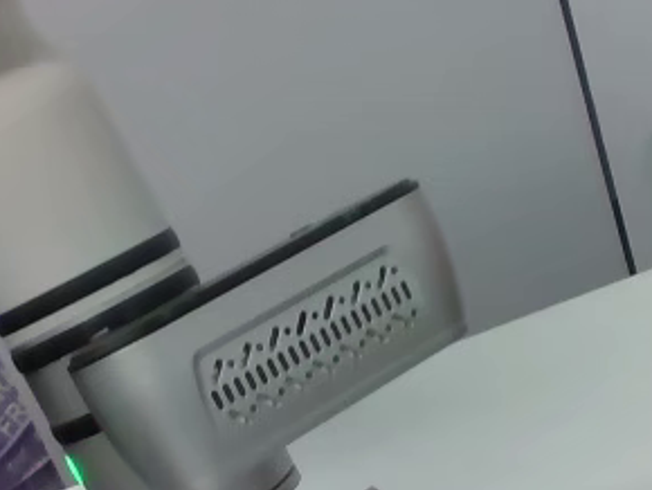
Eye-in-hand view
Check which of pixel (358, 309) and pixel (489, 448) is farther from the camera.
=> pixel (489, 448)
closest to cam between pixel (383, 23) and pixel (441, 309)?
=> pixel (441, 309)
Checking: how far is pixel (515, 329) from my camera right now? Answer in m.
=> 0.757
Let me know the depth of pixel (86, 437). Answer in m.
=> 0.367
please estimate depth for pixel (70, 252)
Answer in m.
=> 0.368
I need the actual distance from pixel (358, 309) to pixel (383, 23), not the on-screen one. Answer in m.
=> 0.437
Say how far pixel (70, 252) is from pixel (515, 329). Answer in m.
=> 0.429
